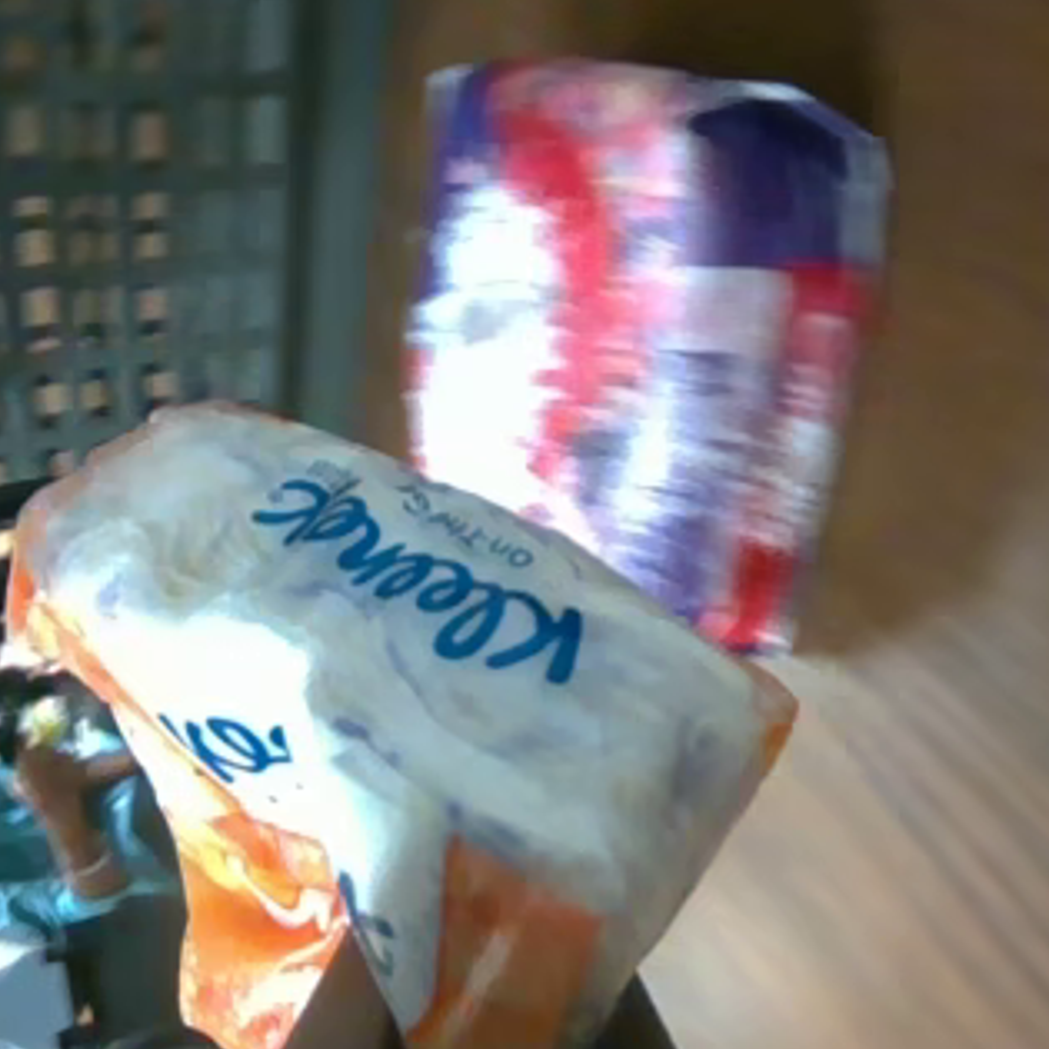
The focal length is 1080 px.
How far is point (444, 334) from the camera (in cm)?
27.0
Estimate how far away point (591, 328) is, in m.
0.231
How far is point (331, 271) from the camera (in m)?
0.497
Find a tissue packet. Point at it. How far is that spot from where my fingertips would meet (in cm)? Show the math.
Where the fingertips would meet: pixel (460, 969), depth ~ 9.5 cm
Tissue packet: pixel (661, 198), depth ~ 20.8 cm
Forward = object depth - fingertip depth = 20.8 - 9.5 = 11.3 cm
Right of the fingertips ~ 3.8 cm
Down from the fingertips ~ -10.7 cm
Total distance = sqrt(forward**2 + right**2 + down**2) = sqrt(11.3**2 + 3.8**2 + (-10.7)**2) = 16.0 cm
